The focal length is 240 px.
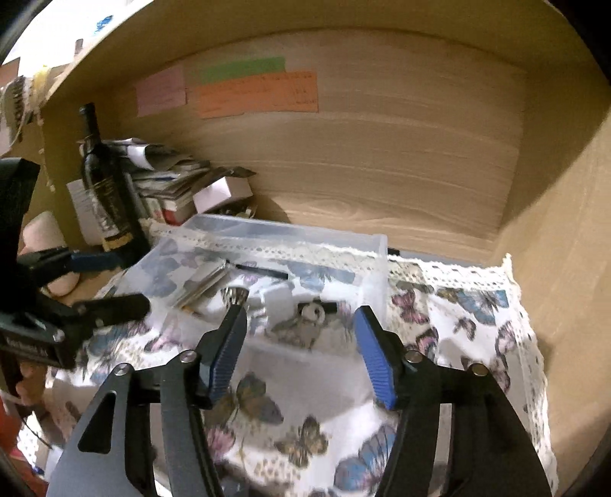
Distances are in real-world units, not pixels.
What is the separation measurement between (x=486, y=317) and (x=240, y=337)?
30.2 centimetres

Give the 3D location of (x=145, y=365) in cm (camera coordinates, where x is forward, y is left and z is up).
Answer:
(19.5, 16.7, -12.1)

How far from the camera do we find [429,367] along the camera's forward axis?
2.63 inches

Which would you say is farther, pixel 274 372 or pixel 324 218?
pixel 324 218

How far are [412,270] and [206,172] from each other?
0.364 meters

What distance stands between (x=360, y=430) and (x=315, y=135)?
14.25 inches

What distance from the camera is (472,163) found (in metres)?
0.257

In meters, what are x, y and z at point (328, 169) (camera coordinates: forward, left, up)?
(0.342, -0.044, 0.129)

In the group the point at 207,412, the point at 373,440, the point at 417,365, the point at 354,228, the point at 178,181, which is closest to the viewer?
the point at 417,365

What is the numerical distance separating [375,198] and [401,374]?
1.033 ft

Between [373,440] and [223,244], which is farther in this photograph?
[223,244]

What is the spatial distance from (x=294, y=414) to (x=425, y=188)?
33.5 cm

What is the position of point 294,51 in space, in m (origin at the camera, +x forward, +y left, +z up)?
(0.241, 0.006, 0.286)

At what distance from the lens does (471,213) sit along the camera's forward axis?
11.77 inches

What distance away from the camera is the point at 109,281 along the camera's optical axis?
1.017 feet

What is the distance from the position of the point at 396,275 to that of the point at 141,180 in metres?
0.415

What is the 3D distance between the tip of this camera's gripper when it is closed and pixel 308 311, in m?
0.126

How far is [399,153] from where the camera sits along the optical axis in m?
0.293

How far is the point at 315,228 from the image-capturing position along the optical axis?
27.2 cm

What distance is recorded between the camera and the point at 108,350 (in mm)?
202

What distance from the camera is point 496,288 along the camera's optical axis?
0.245 m

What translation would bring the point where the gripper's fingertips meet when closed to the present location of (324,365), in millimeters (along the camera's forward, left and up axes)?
(79, -23, -70)

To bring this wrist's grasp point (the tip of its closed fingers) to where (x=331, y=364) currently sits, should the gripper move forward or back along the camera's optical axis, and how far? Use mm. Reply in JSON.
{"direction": "forward", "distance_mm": 79}

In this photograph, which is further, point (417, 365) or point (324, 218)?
point (324, 218)

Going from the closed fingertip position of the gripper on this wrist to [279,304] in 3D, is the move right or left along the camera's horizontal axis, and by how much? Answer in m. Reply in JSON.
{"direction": "left", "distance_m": 0.021}

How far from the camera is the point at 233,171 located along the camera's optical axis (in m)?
0.342

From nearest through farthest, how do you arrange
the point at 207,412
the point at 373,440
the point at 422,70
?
the point at 373,440 → the point at 207,412 → the point at 422,70
